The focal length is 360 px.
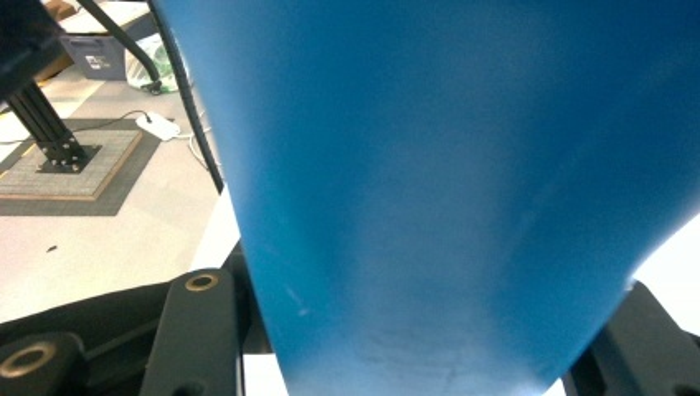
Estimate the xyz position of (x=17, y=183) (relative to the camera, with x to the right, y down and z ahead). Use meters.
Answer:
(-1.127, -0.051, 1.211)

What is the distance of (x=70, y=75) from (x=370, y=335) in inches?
89.06

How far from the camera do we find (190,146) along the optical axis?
139.4 cm

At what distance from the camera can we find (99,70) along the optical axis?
1652 millimetres

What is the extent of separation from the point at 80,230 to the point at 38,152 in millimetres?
484

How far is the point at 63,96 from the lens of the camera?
1.60 metres

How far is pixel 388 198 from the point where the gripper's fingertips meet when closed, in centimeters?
6.7

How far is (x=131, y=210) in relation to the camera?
115.4 cm

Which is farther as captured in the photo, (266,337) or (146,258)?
(146,258)

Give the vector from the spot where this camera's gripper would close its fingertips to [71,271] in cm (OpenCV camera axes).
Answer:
(-78.5, 19.5, 88.4)

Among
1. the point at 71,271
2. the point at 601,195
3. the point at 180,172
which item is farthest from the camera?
the point at 180,172

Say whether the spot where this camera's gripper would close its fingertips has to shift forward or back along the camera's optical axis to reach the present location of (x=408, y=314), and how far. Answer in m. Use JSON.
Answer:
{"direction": "back", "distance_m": 0.052}

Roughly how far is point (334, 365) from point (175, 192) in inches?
50.44

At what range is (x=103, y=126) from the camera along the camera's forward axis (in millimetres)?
1445

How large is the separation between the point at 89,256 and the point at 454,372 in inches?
48.73

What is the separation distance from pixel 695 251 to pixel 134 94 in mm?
1900

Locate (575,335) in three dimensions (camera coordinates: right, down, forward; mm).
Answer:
(41, 25, 64)

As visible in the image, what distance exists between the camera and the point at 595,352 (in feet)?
0.22

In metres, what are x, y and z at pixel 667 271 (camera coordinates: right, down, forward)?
(0.282, 0.064, 0.314)

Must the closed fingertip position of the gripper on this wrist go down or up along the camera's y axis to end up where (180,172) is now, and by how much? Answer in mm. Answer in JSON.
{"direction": "up", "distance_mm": 104}

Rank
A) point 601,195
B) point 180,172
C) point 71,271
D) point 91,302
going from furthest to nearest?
point 180,172, point 71,271, point 91,302, point 601,195

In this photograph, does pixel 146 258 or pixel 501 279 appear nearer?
pixel 501 279

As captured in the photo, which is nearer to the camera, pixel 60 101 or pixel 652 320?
pixel 652 320

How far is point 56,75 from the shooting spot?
1741 millimetres

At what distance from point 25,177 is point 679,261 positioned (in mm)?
1695

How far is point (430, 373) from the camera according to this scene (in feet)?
0.24

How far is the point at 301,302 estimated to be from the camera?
0.207 ft
